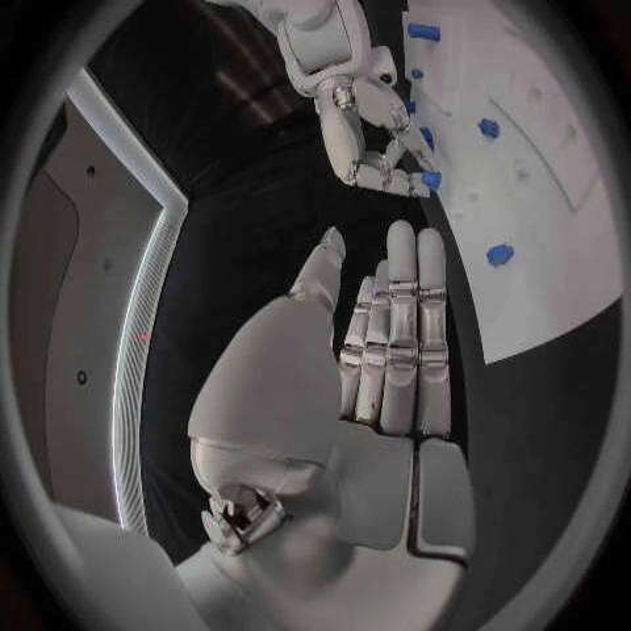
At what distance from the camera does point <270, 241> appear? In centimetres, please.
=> It's about 91.1 cm away.
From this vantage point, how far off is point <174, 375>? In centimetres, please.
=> 86.0 cm from the camera.
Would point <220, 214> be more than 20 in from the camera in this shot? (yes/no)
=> yes
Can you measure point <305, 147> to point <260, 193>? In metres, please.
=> roughly 0.434 m
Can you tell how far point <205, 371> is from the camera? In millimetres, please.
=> Point <205, 371> sits about 809 mm away.
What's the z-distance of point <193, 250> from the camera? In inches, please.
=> 44.4 in or so.
